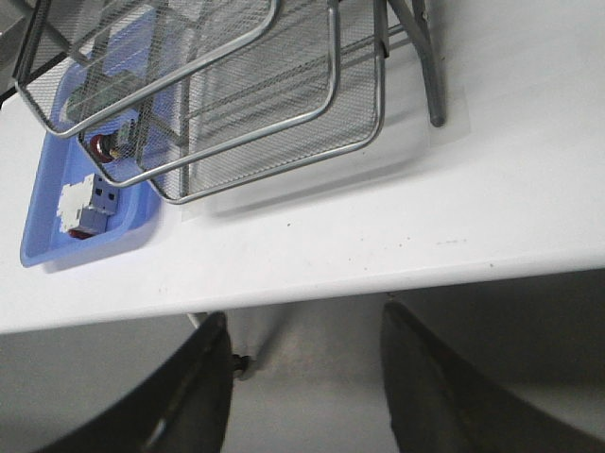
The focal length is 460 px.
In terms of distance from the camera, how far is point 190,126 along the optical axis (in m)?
0.518

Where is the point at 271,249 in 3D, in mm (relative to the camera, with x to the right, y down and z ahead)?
(-25, 30, 415)

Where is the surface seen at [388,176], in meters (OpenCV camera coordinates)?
(0.070, -0.030, 0.366)

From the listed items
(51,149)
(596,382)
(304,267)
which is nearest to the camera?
(304,267)

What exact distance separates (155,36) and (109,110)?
2.55 inches

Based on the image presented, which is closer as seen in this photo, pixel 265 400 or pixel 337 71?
pixel 337 71

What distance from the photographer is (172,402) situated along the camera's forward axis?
0.242ft

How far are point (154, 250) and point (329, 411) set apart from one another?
88.3 centimetres

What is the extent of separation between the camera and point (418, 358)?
3.35 inches

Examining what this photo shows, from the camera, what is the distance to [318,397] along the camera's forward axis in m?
1.251

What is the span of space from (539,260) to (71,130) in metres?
0.342

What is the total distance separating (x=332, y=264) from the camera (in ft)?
1.223

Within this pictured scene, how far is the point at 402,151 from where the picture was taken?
365 millimetres

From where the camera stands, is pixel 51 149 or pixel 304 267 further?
pixel 51 149

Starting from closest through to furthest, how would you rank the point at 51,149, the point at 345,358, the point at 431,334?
the point at 431,334, the point at 51,149, the point at 345,358

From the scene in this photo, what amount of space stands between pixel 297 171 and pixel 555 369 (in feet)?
2.587

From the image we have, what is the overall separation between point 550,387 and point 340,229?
780 mm

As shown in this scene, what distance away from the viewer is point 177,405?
0.073 metres

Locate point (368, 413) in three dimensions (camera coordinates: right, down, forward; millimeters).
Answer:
(169, 487, 1150)

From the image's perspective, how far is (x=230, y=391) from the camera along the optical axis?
108mm

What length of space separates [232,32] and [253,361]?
4.208 ft

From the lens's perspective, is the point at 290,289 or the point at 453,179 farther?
the point at 290,289

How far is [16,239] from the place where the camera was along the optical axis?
0.705 m
